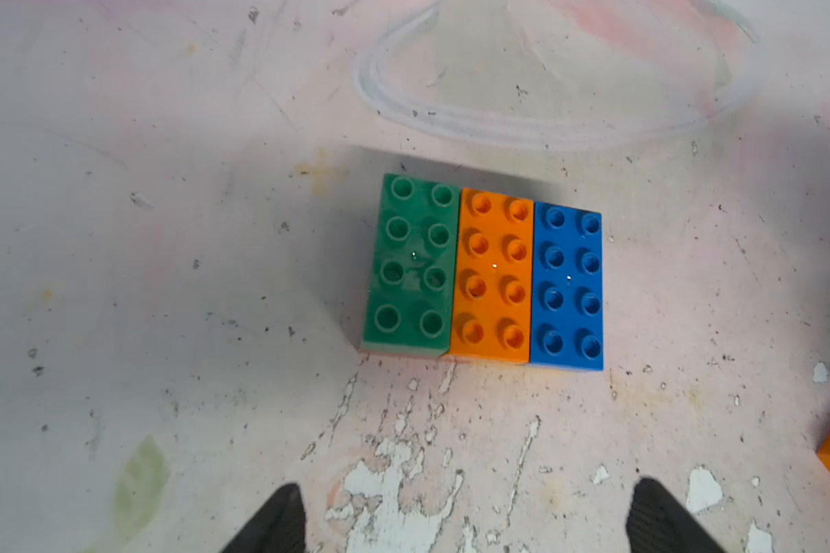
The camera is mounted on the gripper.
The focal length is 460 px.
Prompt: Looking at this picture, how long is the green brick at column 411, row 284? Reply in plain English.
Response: around 6.5cm

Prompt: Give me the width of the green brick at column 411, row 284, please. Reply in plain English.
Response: About 3.1cm.

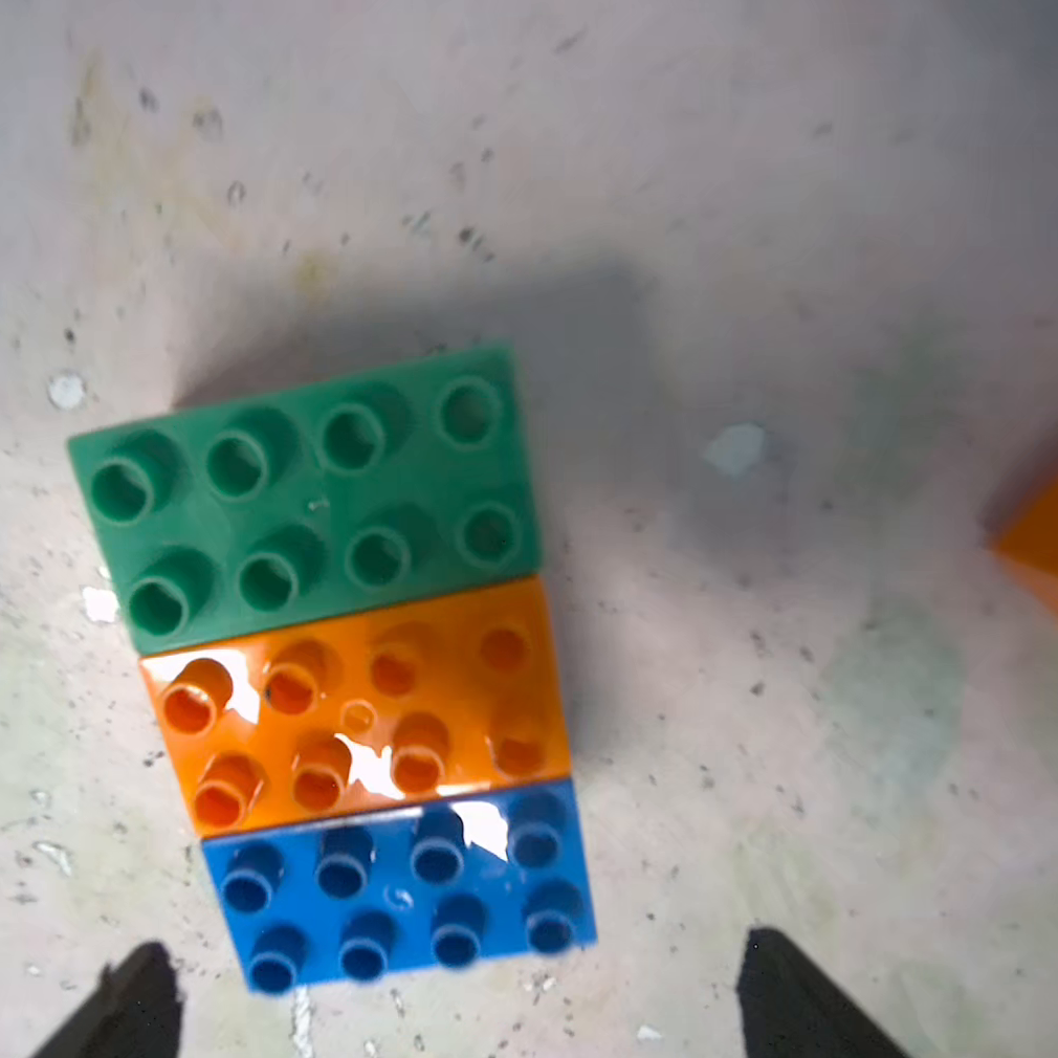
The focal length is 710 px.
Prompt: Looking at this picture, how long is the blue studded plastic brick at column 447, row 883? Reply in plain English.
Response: around 6.0cm

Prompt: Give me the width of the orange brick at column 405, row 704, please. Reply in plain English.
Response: About 3.0cm.

